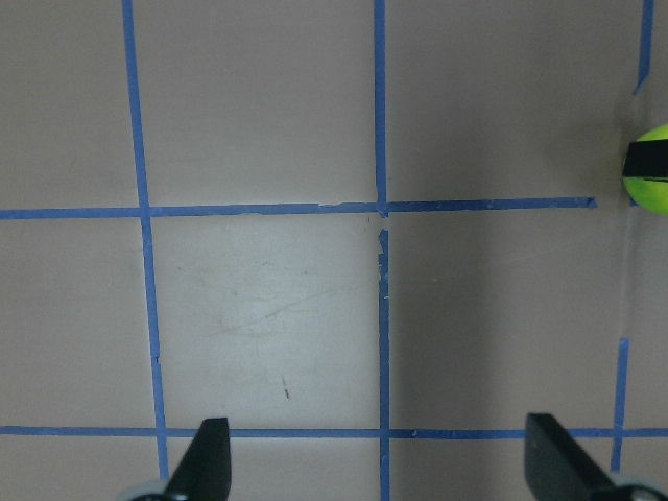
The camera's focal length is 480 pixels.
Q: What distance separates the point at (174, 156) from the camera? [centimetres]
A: I'd say 47.9 centimetres.
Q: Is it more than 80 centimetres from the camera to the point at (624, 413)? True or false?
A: False.
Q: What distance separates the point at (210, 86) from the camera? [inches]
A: Looks like 18.4 inches.
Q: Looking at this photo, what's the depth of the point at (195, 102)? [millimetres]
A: Its depth is about 470 millimetres.
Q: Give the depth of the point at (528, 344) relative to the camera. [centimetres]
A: Depth: 49.0 centimetres.
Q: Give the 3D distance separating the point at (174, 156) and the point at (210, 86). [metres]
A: That's roughly 0.076 metres.
